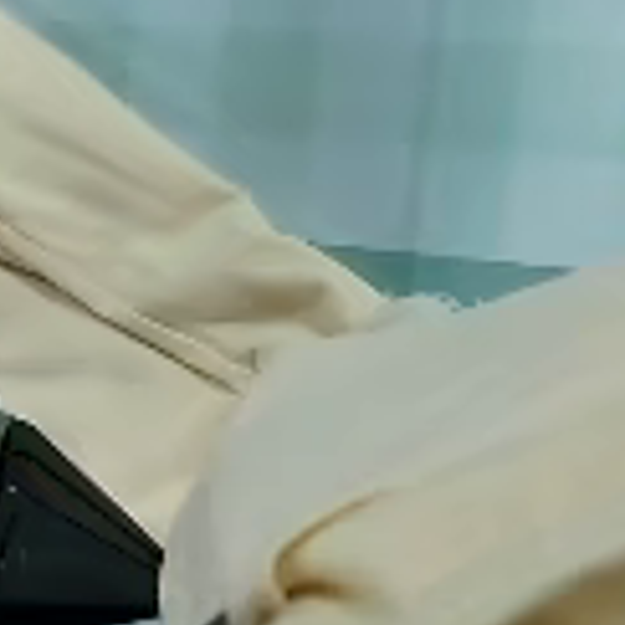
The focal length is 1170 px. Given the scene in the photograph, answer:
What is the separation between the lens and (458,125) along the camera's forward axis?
44.9cm

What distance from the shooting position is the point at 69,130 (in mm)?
491

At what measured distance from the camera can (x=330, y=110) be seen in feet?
1.518

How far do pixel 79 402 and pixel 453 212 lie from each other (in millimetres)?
170

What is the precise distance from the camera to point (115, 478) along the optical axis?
47.3 cm

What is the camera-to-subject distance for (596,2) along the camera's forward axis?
437mm

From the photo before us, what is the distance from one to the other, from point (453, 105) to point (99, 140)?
145 mm

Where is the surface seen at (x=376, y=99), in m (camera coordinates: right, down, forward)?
(0.024, -0.081, 0.458)

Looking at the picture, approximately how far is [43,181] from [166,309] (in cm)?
7.6

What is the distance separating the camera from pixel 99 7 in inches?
19.32

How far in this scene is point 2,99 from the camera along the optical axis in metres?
0.496

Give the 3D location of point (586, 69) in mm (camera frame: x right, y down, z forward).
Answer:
(98, -87, 437)

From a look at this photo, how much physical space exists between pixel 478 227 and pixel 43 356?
0.186 m

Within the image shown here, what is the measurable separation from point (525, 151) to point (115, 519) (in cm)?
21.0

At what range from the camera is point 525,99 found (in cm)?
44.2

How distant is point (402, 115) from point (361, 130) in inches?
0.65

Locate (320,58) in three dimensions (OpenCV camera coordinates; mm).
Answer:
(3, -98, 465)

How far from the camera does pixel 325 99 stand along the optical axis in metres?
0.464
